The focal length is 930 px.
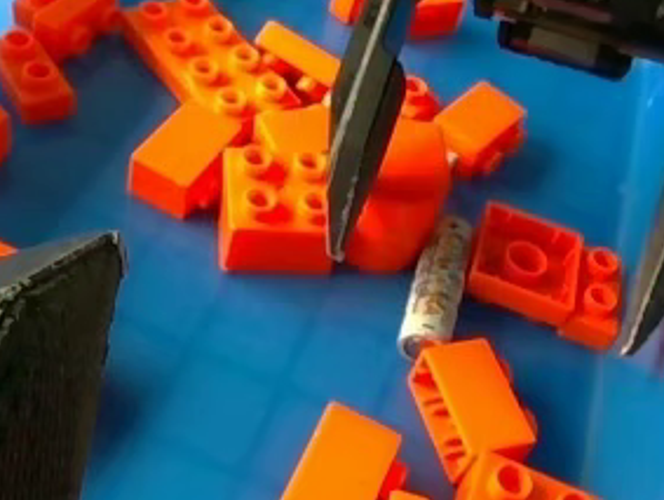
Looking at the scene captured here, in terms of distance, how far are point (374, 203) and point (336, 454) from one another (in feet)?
0.229

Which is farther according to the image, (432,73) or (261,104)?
(432,73)

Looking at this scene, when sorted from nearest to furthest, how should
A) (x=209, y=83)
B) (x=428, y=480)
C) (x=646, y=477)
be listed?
(x=646, y=477), (x=428, y=480), (x=209, y=83)

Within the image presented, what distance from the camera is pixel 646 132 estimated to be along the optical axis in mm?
317

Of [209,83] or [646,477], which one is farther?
[209,83]

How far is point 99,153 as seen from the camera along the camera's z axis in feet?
0.870

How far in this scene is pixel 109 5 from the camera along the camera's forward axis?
0.294 metres

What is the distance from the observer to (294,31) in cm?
32.4

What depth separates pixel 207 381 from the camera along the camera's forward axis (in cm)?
22.7

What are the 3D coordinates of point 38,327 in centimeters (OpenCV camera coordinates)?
(-2.4, 0.6, 7.8)

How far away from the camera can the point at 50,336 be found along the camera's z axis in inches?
3.18

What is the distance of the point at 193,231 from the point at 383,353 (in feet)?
0.201

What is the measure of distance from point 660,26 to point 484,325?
9.4 centimetres

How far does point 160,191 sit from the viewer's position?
0.253 metres

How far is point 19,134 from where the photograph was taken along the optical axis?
263 mm

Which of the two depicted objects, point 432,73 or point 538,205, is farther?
point 432,73

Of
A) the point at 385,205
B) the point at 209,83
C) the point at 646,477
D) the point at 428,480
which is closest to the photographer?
the point at 646,477

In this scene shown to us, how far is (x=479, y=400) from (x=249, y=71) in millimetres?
128

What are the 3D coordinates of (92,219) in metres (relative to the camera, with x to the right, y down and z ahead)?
(-0.064, -0.008, 0.250)

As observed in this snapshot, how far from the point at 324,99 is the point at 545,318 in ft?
0.307

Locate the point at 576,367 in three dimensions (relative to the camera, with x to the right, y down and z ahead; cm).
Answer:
(6.6, 3.2, 25.3)

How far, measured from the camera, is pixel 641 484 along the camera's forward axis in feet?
0.656

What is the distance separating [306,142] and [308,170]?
0.65 inches
